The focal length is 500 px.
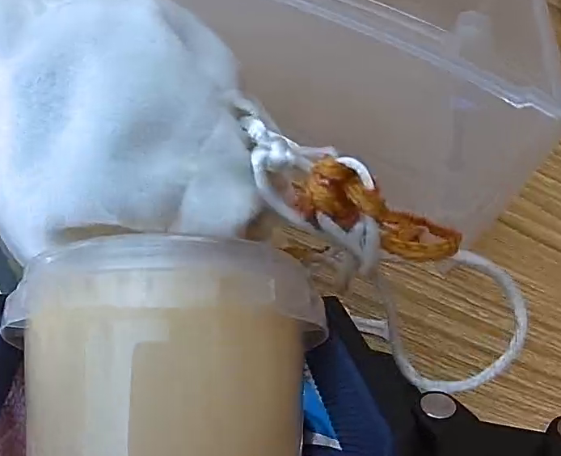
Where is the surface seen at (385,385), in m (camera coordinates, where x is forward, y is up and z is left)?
(0.088, -0.029, -0.020)

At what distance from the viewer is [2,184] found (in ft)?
0.285

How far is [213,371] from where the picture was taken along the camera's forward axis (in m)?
0.077

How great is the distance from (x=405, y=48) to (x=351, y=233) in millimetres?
53

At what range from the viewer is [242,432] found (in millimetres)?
77

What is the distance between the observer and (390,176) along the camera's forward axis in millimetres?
158

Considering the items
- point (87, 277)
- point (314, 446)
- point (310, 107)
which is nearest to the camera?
point (87, 277)

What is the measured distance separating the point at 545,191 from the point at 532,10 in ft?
0.305

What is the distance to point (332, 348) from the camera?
3.96 inches

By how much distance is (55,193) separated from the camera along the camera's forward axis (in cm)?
8.5

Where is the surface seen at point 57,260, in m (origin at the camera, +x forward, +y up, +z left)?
(0.081, -0.006, 0.039)

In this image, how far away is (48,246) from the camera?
8.7cm

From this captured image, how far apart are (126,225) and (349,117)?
0.083 meters

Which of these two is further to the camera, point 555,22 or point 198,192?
point 555,22

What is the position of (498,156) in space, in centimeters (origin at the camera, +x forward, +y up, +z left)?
(13.1, 1.8, -6.3)

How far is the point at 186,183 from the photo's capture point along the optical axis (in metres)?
0.090

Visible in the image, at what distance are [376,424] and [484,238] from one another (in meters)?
0.131

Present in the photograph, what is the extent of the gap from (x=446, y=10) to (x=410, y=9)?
0.071 ft

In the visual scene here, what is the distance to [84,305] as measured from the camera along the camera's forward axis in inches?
3.04

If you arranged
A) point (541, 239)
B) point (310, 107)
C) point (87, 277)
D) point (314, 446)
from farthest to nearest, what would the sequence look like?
point (541, 239) → point (310, 107) → point (314, 446) → point (87, 277)

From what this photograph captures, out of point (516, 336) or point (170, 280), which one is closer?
point (170, 280)

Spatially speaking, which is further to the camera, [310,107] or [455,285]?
[455,285]
